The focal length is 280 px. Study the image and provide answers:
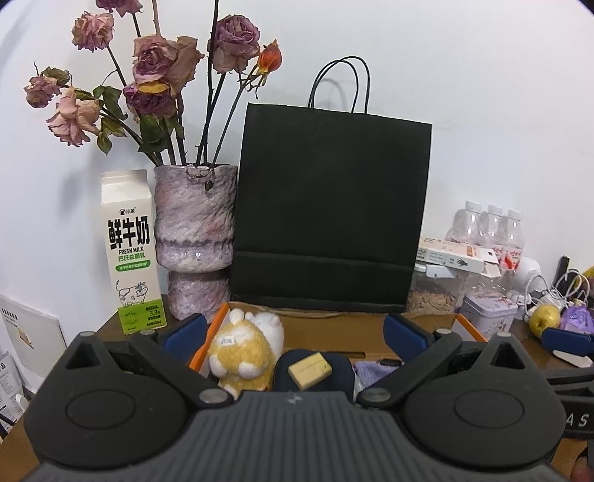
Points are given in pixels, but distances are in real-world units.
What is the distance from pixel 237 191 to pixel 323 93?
0.229 metres

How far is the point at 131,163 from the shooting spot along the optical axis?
0.437 m

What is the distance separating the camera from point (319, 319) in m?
0.341

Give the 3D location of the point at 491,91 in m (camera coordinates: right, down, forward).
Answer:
(0.397, -0.316, 0.389)

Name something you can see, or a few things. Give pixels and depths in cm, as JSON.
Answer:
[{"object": "open cardboard box", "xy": [334, 327], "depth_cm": 34.4}, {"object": "small yellow block", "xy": [310, 365], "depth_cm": 21.8}, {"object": "black paper bag", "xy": [330, 211], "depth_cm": 35.4}, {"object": "milk carton", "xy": [130, 252], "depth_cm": 32.2}]

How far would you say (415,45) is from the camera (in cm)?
37.4

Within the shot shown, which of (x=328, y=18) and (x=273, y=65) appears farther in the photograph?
(x=328, y=18)

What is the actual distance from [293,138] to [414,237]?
0.679 ft

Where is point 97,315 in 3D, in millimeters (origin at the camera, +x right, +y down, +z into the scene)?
(-477, 165, 529)

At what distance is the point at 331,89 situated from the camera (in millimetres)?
407

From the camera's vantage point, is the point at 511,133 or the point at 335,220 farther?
the point at 511,133

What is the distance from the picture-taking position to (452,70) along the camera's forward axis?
384 mm

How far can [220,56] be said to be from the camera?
0.780 ft

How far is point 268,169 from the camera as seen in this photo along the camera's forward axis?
341 millimetres

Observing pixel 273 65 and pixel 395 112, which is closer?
pixel 273 65

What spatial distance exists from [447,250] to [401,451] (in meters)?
0.398

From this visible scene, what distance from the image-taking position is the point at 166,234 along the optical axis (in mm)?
344

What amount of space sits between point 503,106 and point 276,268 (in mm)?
558
